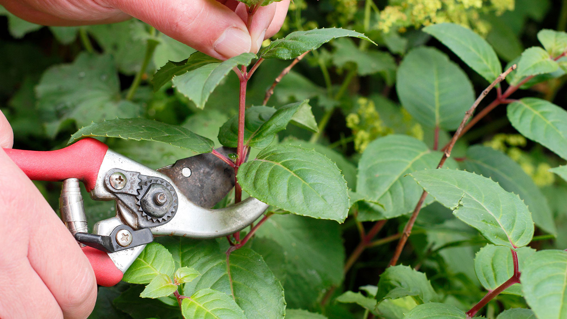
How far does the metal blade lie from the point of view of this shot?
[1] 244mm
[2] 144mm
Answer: [1] 244mm
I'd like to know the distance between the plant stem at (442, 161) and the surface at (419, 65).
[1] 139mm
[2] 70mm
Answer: [1] 139mm
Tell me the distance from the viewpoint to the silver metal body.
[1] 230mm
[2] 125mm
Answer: [1] 230mm
